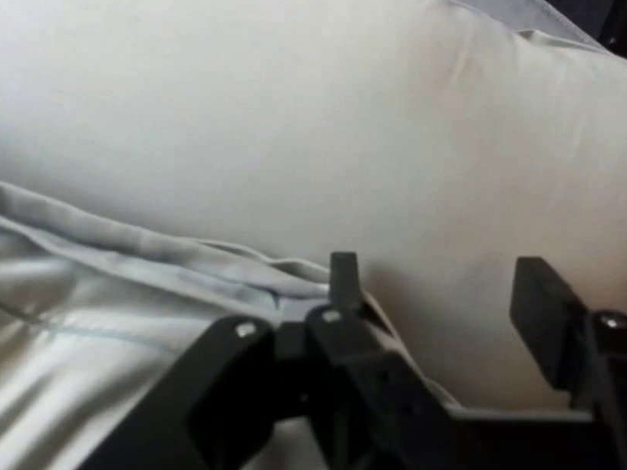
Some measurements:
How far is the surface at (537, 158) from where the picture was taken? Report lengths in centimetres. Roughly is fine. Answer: Around 18 centimetres
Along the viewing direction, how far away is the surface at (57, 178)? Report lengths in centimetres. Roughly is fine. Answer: Around 19 centimetres
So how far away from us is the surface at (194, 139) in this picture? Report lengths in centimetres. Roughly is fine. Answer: Around 19 centimetres
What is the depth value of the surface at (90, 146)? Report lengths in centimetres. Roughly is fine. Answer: Around 19 centimetres
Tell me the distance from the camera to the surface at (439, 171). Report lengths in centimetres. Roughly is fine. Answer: Around 18 centimetres
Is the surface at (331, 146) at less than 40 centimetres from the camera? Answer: Yes
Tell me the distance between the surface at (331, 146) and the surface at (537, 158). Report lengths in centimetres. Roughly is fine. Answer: Around 7 centimetres
